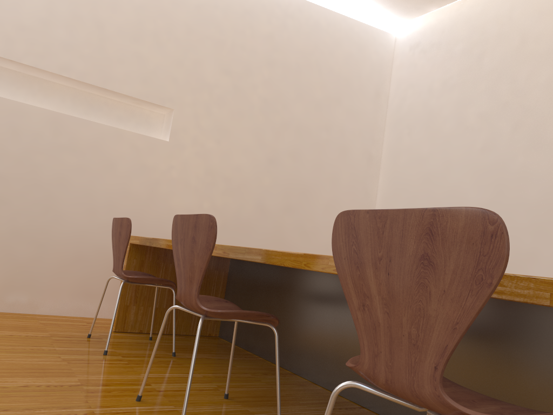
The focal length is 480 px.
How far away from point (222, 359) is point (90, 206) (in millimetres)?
1529

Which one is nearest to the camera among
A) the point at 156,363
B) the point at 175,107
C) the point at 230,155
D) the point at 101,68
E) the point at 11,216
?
the point at 156,363

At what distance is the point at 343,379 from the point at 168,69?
8.78ft

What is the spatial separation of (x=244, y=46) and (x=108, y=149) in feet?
4.89

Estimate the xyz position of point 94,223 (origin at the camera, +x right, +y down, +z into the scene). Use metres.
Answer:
(-1.31, 0.12, 3.43)

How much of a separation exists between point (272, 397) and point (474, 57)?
3.47 m

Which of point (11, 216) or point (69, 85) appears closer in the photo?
point (11, 216)

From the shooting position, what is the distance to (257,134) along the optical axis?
4160 mm

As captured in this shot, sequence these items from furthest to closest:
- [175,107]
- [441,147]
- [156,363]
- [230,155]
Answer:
[441,147], [230,155], [175,107], [156,363]

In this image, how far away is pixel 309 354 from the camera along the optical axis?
2.48 metres

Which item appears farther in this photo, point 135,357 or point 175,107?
point 175,107

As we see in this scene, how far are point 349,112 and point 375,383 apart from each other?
161 inches

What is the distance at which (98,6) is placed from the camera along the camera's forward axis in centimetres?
348

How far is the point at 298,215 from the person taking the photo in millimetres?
4370

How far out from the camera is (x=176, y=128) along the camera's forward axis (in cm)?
377

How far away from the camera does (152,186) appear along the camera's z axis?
3.66m

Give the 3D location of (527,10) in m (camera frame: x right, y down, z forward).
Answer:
(2.00, -1.57, 3.82)

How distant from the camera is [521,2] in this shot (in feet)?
12.7

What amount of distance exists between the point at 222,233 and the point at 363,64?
7.54 feet

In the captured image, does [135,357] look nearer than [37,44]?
Yes

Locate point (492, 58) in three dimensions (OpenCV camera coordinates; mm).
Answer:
(1813, -1247, 4014)

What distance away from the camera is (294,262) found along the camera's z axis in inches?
57.8

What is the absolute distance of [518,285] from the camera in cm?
86
